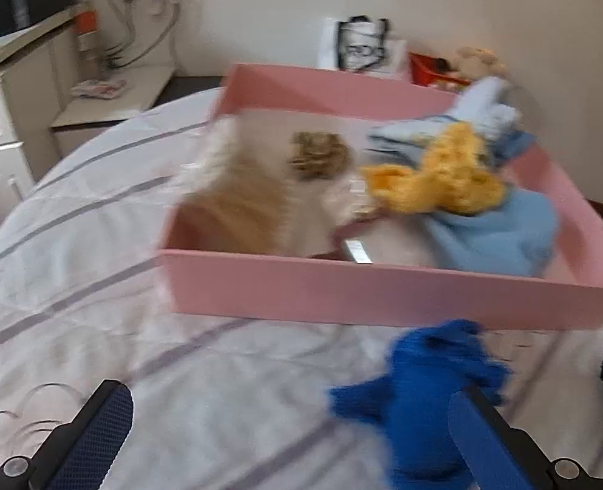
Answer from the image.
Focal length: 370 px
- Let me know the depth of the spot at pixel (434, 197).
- About 243 mm.
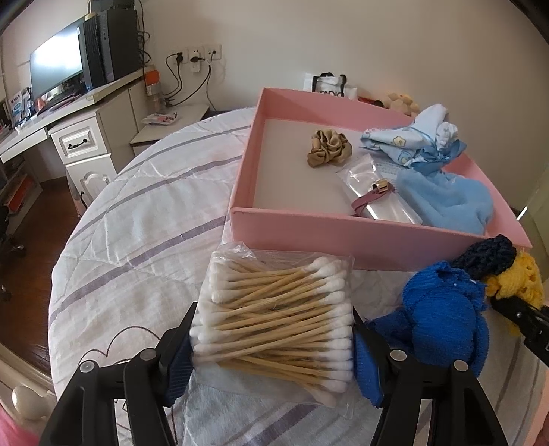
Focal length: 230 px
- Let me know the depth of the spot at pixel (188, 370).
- About 77 mm.
